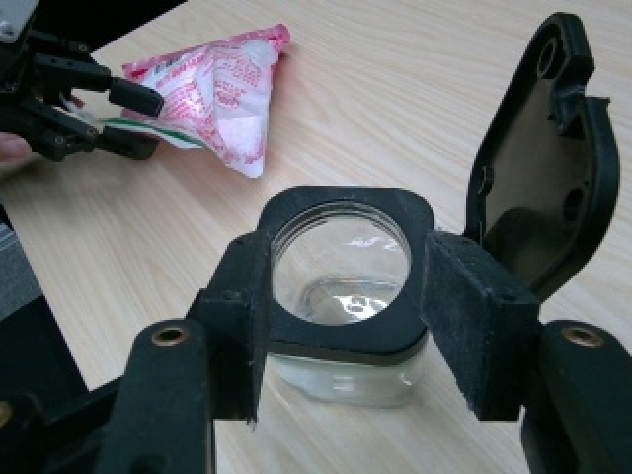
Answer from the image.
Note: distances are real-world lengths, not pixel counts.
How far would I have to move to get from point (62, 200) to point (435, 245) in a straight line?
Approximately 0.33m
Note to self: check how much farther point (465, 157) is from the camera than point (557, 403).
Approximately 0.23m
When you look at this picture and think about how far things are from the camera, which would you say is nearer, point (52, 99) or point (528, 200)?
Point (528, 200)
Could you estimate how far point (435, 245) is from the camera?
Approximately 0.09m
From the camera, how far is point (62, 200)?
Approximately 0.34m
